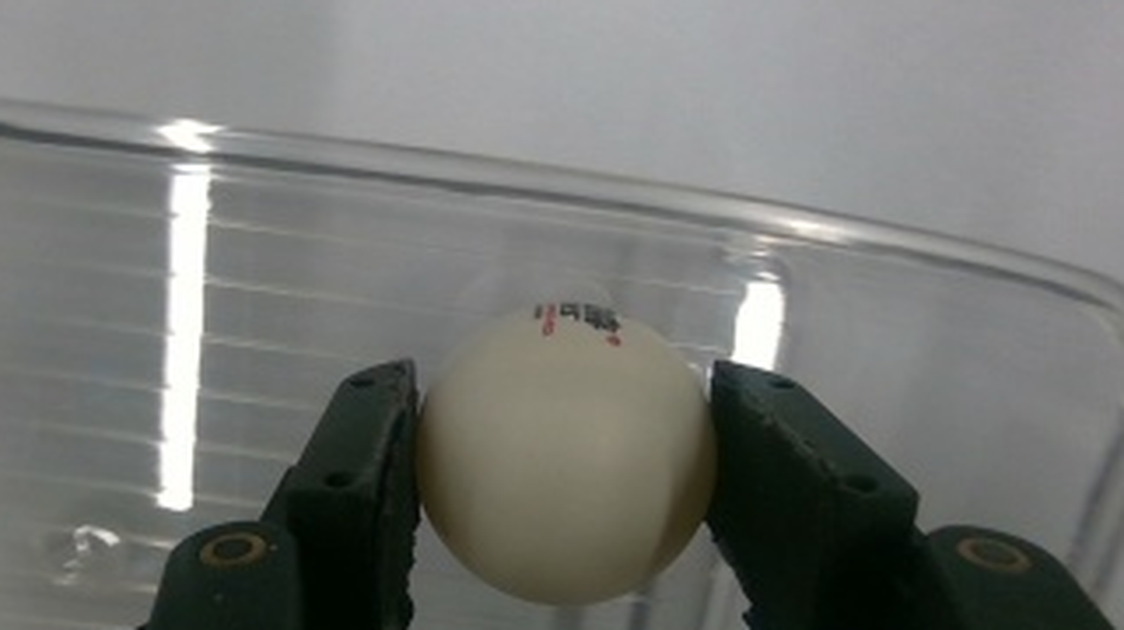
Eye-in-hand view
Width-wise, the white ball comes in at 1.3 in.
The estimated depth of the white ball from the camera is 2.9 in.
